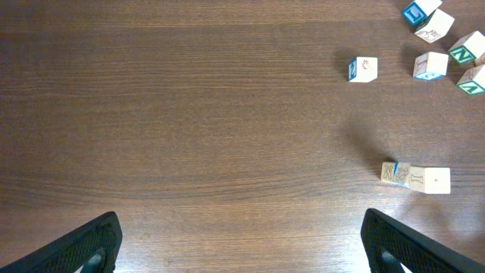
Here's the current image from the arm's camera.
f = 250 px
> sideways offset the cube near (x=362, y=65) vs gripper
Measure in millimeters. Tell me briefly.
Estimate: 175 mm to the right.
> How much should the hand move in the plane normal to the approach direction to point right at the blue-sided block near (x=414, y=15)? Measure in millimeters. Answer in a sentence.
Correction is 266 mm to the right and 76 mm up.
> Robot self-check: advance 200 mm in gripper direction; still short of the cube near (x=362, y=65)?
yes
> Distance the end effector must still advance to draw level with the blue-sided block near (x=414, y=15)? Measure in millimeters. Tell me briefly.
Still 352 mm.
